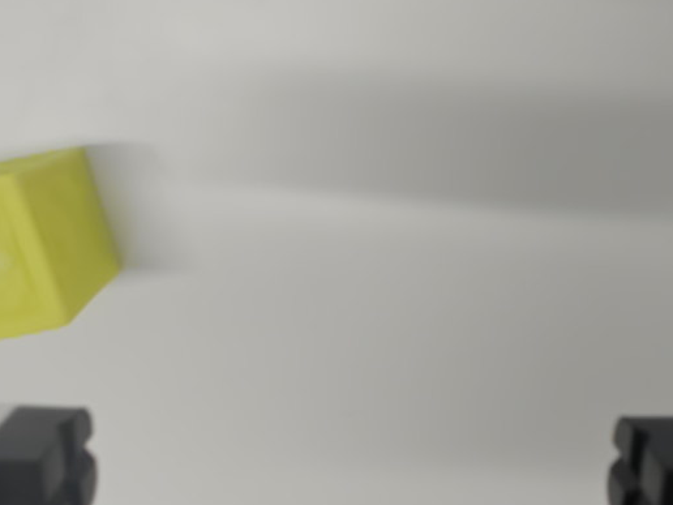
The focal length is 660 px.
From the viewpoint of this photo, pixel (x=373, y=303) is 274 millimeters away.
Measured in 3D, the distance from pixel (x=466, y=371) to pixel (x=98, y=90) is 186 millimeters.
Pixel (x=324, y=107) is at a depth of 253 millimeters.
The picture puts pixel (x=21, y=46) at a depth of 254 millimeters.
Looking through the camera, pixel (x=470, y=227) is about 262 millimeters away.
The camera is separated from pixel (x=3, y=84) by 258 millimeters.
